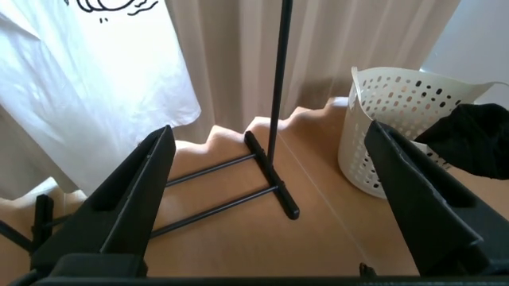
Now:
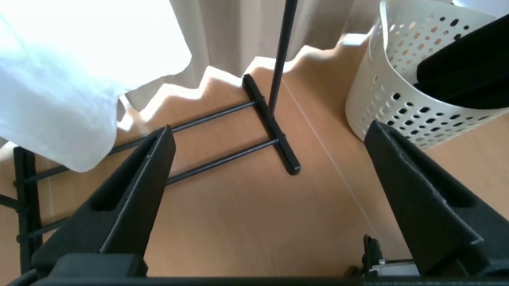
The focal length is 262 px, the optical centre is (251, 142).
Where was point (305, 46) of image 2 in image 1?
[297, 107]
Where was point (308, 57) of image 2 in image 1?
[302, 116]
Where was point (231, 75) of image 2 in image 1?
[234, 131]
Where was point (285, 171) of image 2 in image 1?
[285, 216]
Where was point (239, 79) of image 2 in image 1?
[241, 135]
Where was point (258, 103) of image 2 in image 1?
[259, 155]
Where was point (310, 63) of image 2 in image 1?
[303, 121]
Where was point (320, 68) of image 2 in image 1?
[313, 125]
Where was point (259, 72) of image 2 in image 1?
[259, 129]
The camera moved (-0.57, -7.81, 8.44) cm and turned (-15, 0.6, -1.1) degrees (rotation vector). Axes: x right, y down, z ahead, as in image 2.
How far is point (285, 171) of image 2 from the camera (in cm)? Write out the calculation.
Match in image 1: (285, 216)
Lens distortion: small
Without the rotation = (285, 216) rotated by (15, -0.6, 1.1) degrees = (280, 146)
Disparity in y = 146 − 171 = -25 px
Pixels from centre = 146 − 142 = 4 px
Depth = (focal length × move down − pixels from centre × move ahead) / disparity = (262 × (-7.81) − 4 × 8.44) / (-25) = (-2046.22 − 33.76) / (-25) = -2079.98 / (-25) = 83.2 cm
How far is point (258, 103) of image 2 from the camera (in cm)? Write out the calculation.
Match in image 1: (259, 155)
Lens distortion: small
Without the rotation = (259, 155) rotated by (15, -0.6, 1.1) degrees = (257, 86)
Disparity in y = 86 − 103 = -17 px
Pixels from centre = 86 − 142 = -56 px
Depth = (focal length × move down − pixels from centre × move ahead) / disparity = (262 × (-7.81) − (-56) × 8.44) / (-17) = (-2046.22 − (-472.64)) / (-17) = -1573.58 / (-17) = 92.6 cm
